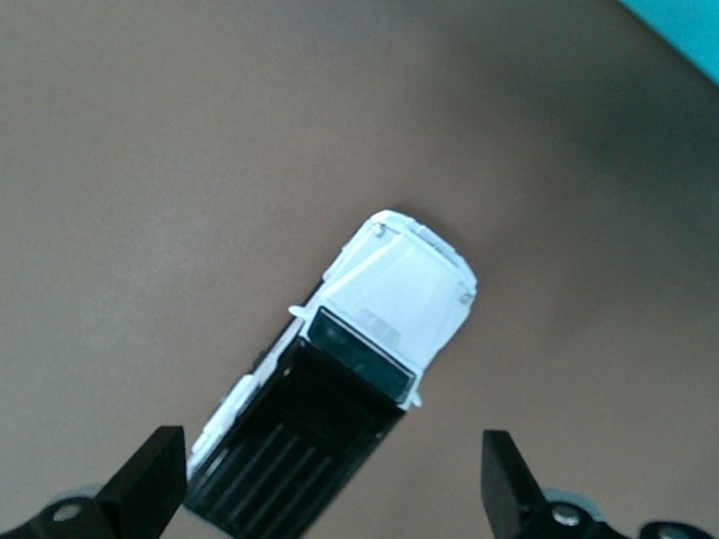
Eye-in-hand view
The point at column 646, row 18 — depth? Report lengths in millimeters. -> 184 mm
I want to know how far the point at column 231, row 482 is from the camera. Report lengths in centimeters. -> 16.7 cm
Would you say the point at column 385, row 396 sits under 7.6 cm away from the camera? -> no
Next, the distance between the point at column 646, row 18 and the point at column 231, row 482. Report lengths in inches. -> 8.8 in
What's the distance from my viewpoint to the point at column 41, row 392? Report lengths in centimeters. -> 21.7 cm
